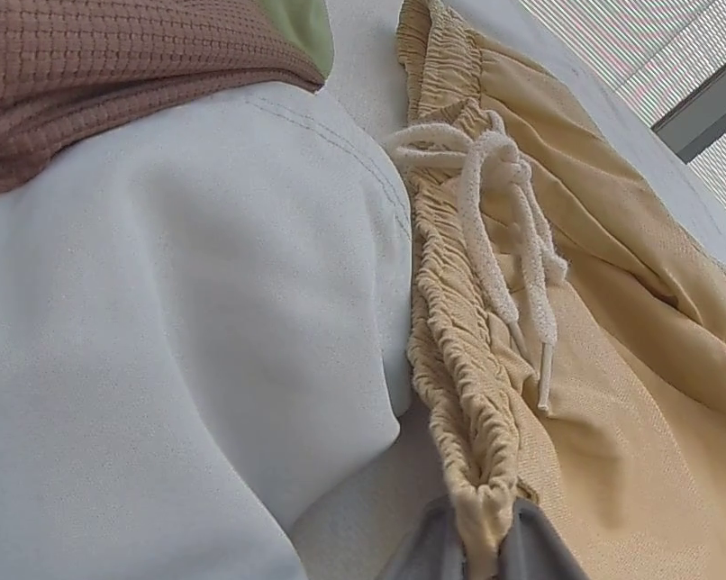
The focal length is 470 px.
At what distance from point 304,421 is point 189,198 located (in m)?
0.04

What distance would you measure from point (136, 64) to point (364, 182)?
0.06m

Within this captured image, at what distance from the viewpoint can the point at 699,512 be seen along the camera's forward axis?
150 mm

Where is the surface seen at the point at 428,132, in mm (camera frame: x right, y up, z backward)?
(21, 53, -153)

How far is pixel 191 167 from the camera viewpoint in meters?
0.07

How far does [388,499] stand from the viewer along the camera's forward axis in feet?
0.37

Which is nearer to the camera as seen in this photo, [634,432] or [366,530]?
[366,530]

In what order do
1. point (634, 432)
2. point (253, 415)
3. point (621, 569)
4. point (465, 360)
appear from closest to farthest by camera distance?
point (253, 415), point (465, 360), point (621, 569), point (634, 432)

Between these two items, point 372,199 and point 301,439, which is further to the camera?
point 372,199

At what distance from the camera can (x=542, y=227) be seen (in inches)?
6.33

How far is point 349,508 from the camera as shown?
0.348 ft

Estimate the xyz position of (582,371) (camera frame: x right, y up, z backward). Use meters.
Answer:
(0.072, -0.028, -0.144)

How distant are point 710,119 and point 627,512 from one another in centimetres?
143.6

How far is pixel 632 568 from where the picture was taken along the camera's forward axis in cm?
12.3

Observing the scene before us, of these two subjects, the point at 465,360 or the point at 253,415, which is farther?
the point at 465,360

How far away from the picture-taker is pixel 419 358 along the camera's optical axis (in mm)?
106

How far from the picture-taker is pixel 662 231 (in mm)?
200

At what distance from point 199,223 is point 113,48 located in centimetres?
3.6

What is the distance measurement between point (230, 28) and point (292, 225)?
5.7cm

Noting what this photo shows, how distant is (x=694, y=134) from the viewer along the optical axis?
1.12 m

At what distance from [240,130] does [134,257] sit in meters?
0.04

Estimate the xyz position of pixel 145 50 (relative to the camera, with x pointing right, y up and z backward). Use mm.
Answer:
(-41, 42, -77)

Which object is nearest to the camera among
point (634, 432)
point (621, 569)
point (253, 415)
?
point (253, 415)
